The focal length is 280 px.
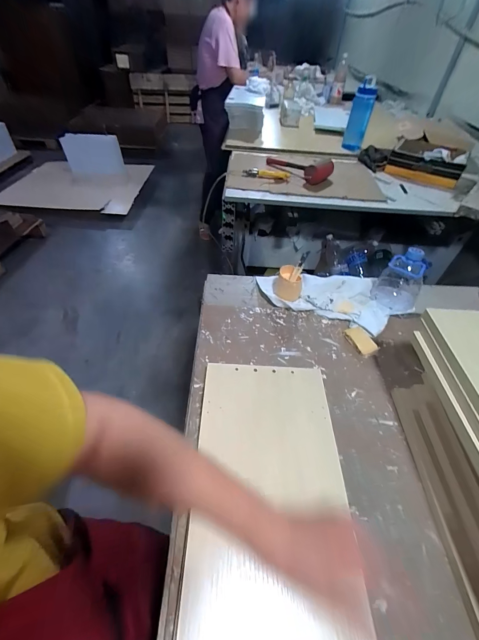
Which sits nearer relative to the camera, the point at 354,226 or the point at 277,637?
the point at 277,637

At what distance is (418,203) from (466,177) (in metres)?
0.32

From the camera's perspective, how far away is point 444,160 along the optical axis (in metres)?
1.20

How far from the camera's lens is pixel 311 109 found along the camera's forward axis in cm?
210.2

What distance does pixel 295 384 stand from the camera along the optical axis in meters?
0.47

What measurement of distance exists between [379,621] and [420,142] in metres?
1.85

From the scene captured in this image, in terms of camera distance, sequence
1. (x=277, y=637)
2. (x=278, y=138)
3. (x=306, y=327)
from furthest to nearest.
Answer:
(x=278, y=138) > (x=306, y=327) > (x=277, y=637)

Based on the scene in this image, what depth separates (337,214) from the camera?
4.756 feet

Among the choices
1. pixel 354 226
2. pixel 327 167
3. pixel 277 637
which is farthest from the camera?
pixel 354 226

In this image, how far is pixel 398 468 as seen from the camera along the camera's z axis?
0.42 m

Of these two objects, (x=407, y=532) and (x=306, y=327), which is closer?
(x=407, y=532)

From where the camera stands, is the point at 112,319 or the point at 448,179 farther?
the point at 112,319

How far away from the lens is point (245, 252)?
171.6 cm

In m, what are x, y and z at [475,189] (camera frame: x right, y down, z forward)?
(0.952, -0.523, 1.127)

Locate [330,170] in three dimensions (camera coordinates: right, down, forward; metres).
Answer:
(0.380, -0.627, 1.173)

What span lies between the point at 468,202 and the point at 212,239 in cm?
173.2

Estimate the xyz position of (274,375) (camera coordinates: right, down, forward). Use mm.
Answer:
(59, 95, 478)

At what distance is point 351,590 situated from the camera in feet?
0.95

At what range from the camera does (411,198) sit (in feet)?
3.95

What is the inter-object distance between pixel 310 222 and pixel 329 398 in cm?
122.1

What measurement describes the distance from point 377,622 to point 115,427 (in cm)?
36.3

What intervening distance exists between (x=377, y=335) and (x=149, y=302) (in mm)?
1930

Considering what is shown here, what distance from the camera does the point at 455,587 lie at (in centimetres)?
33.3
